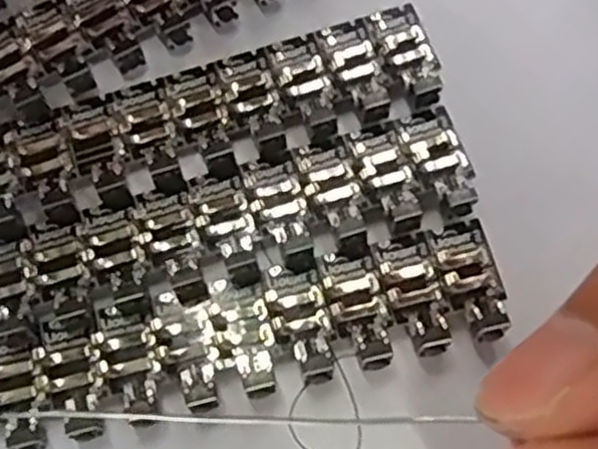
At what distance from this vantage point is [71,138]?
0.16 meters

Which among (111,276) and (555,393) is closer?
(555,393)

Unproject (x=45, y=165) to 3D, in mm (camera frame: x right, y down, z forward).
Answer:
(-51, -12, 156)

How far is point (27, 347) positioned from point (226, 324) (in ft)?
0.13

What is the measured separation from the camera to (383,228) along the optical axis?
0.513ft

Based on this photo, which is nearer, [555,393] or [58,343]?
[555,393]

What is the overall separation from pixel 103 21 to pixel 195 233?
5.0 centimetres

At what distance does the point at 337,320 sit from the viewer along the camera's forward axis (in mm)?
149

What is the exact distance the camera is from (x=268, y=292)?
152 millimetres

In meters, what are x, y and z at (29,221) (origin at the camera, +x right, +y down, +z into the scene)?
(-0.055, -0.001, 0.157)

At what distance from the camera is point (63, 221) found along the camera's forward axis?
15.6cm

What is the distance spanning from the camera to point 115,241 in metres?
0.15

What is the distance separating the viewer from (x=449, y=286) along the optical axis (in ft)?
0.49

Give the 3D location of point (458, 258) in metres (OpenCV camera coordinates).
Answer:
(0.031, 0.007, 0.153)

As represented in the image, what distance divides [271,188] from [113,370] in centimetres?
4.7

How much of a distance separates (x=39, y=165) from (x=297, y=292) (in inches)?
2.29

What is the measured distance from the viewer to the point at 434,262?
15.3cm

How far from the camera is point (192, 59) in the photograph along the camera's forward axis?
0.545 ft
